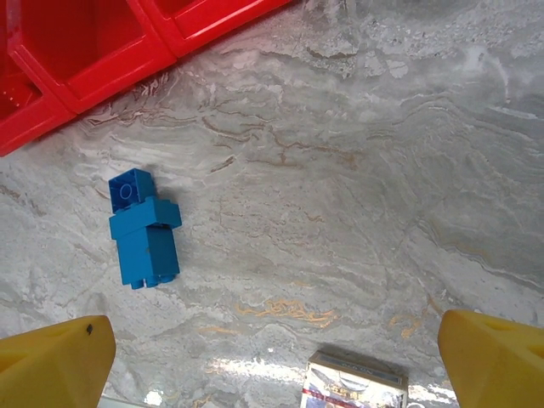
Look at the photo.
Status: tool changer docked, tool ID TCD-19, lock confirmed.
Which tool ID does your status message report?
TCD-19

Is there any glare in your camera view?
Yes, bright reflections show on the surface near the bottom of the image.

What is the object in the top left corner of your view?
A red tray with compartments

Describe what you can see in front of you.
A grey marbled surface fills most of the view, with some joined blue toy bricks on the left and a red compartmented tray in the upper left corner. A small box with a pale printed face is partly visible at the bottom edge. Two yellow gripper fingers show at the lower left and lower right.

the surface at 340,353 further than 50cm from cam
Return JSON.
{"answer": false}

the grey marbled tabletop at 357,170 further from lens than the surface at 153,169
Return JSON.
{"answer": false}

